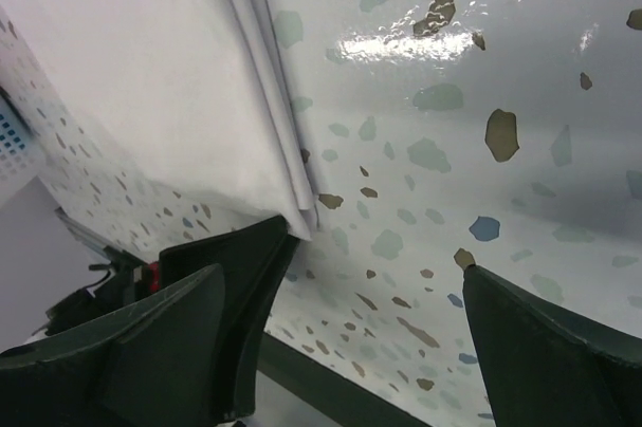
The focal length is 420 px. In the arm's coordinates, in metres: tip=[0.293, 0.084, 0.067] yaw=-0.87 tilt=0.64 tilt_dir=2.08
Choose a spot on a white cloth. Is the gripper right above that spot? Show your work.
White cloth: at (170, 35)
Going straight down, the gripper lands at: (425, 187)
Offset right in the image: about -0.148 m
Offset up in the image: about 0.039 m
Image right, in the arm's axes = (cos(yaw), sin(yaw)) = (cos(-0.87), sin(-0.87)) = (0.645, -0.764)
Image up, in the arm's axes = (-sin(yaw), cos(yaw)) = (0.764, 0.645)
Move = offset right * image right + offset up * image up = -0.148 * (0.645, -0.764) + 0.039 * (0.764, 0.645) = (-0.066, 0.138) m
Goal = tip + move = (0.293, 0.084) + (-0.066, 0.138) = (0.227, 0.222) m
Length of the move = sqrt((-0.066)^2 + 0.138^2) = 0.153 m
Lined up (within 0.02 m)? 0.153 >= 0.02, so no
